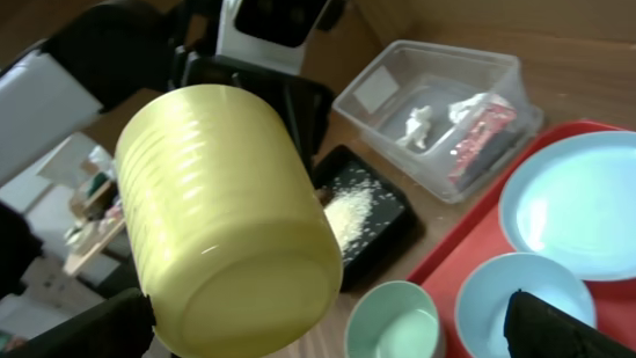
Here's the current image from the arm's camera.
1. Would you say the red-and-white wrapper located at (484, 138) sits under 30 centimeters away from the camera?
no
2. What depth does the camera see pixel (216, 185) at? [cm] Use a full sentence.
The camera is separated from pixel (216, 185) by 10.9 centimeters.
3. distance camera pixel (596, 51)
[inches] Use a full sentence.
The camera sees pixel (596, 51) at a depth of 20.6 inches.
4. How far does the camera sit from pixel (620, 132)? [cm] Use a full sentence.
The distance between the lens and pixel (620, 132) is 40.3 centimeters.
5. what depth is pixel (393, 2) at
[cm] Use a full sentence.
The estimated depth of pixel (393, 2) from the camera is 90.9 centimeters.
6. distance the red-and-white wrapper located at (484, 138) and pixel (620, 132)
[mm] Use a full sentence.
The actual distance between the red-and-white wrapper located at (484, 138) and pixel (620, 132) is close to 145 millimeters.
